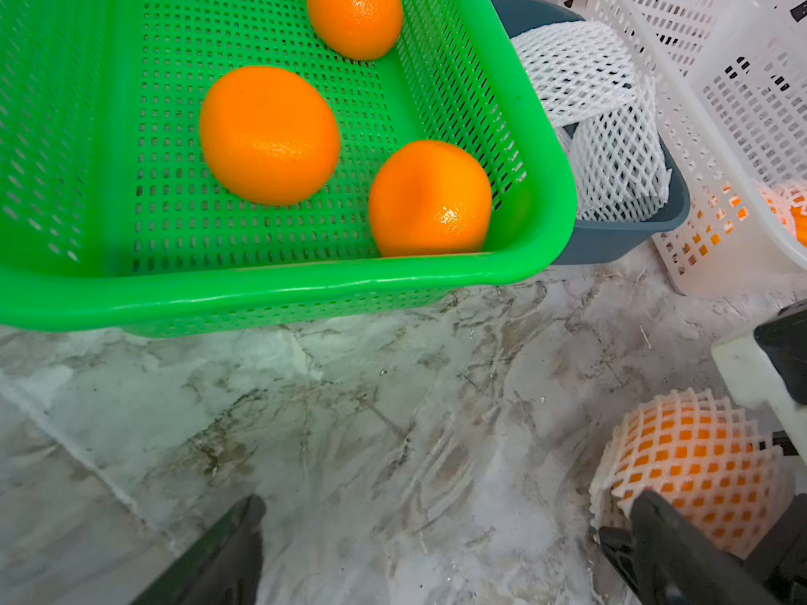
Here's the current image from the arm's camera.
### The green basket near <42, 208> sits on which side of the fingers, left or right? Reply in plain English.
The green basket? left.

### What's the straight-line gap from fingertip to the bare orange near <429, 195> (inches)? Reply in plain English.
Approximately 6.0 in.

### Say whether I should move up or down, in my camera's view, to point at the green basket. Reply in plain English.
Shift up, then it points at the green basket.

